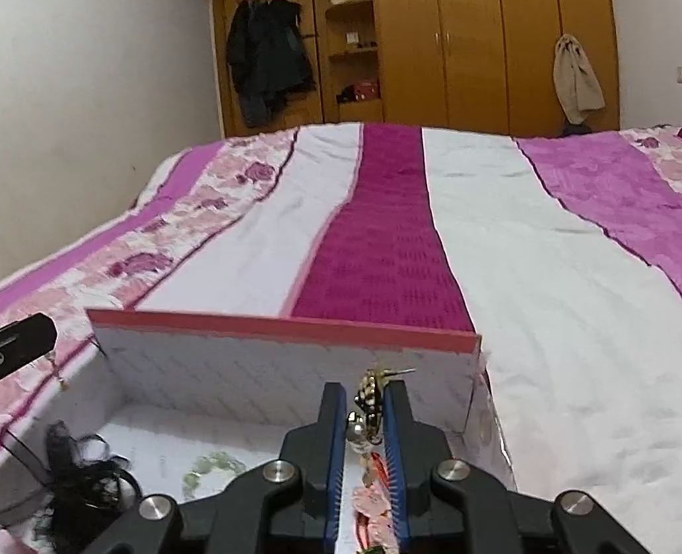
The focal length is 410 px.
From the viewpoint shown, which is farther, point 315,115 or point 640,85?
point 315,115

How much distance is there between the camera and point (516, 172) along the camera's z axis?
90.8 centimetres

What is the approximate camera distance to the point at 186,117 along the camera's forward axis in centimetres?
260.3

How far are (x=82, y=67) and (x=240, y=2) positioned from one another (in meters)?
1.644

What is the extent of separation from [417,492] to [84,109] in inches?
90.23

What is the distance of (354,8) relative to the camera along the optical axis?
2413 millimetres

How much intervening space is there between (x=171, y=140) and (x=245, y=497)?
281.8 cm

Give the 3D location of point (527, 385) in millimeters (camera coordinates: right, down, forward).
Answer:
(132, 77, 260)

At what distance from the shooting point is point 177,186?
1065mm

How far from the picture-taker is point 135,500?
0.605 feet

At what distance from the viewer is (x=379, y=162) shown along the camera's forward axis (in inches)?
41.08

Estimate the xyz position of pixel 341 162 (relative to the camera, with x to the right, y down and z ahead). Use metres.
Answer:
(-0.002, -0.306, 1.058)

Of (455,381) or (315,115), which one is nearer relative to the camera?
(455,381)

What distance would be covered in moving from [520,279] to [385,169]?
66.9cm

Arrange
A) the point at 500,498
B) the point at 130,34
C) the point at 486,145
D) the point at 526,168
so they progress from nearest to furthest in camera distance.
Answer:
the point at 500,498, the point at 526,168, the point at 486,145, the point at 130,34

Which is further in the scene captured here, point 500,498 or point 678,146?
point 678,146

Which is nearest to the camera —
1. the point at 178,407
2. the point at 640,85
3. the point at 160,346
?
the point at 160,346

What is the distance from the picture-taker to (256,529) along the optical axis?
0.197 ft

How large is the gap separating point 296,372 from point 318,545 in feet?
0.567

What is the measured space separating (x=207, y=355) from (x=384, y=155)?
92.5 centimetres

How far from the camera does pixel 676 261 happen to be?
0.417 m

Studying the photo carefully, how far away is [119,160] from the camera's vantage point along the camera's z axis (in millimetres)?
1990

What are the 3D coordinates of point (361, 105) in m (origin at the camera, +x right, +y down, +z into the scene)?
(0.128, -1.153, 2.546)
